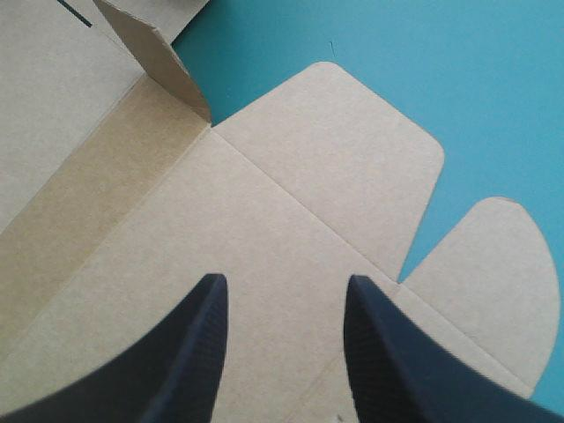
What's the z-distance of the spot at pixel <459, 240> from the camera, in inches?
Around 11.9 inches.
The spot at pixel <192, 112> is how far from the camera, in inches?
Around 14.5 inches.
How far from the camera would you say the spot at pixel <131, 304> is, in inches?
Around 13.1 inches.
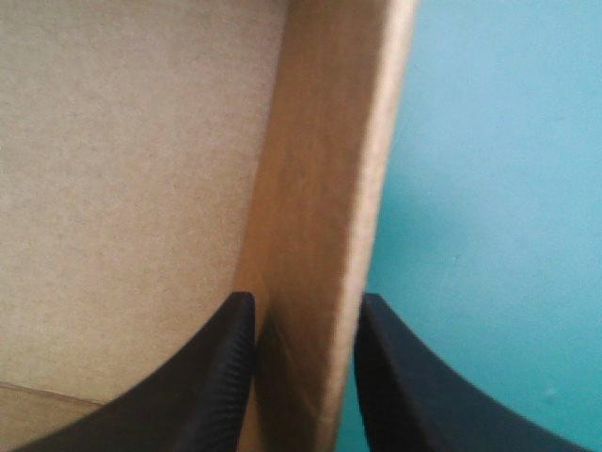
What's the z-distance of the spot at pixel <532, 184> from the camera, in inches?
Around 6.7 inches.
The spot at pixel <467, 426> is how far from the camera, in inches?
Around 2.6 inches.
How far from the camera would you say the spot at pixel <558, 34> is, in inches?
Around 6.3 inches.
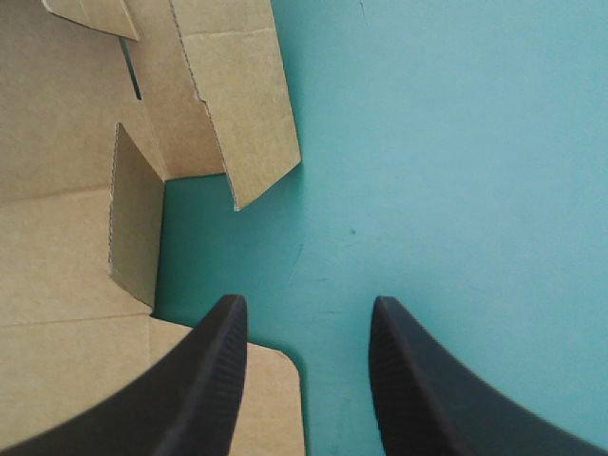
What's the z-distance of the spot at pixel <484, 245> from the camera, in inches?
Around 11.6 inches.
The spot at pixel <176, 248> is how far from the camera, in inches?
Around 13.2 inches.
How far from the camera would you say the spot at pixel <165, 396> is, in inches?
Around 2.9 inches.
